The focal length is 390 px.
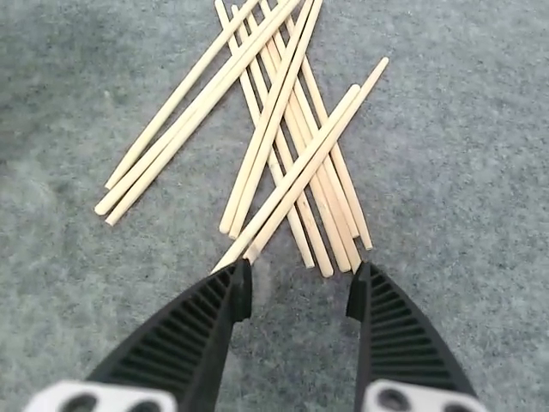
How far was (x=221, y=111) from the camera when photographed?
8.87 inches

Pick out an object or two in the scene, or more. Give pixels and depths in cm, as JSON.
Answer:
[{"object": "loose pale wooden chopsticks", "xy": [283, 146], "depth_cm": 21.6}]

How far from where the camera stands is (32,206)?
0.190 meters

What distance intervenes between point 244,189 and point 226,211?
0.61 inches

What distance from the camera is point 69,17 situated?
247 millimetres

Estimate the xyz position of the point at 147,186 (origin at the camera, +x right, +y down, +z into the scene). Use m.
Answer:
(-0.063, -0.009, 0.198)

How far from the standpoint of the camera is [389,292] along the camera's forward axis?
0.113 metres

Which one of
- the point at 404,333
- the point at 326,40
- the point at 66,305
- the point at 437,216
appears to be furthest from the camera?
the point at 326,40

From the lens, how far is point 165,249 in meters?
0.186

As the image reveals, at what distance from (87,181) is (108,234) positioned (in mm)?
32

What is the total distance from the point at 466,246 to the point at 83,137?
0.210 metres

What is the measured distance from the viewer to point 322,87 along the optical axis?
0.795 feet

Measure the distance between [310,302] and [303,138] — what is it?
91 mm

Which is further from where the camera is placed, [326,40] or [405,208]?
[326,40]

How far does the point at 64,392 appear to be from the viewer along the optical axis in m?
0.071

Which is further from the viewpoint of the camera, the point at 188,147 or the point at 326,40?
the point at 326,40

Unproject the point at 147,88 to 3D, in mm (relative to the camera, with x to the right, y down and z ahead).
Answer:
(-72, -67, 227)

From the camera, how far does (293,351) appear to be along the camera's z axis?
172mm
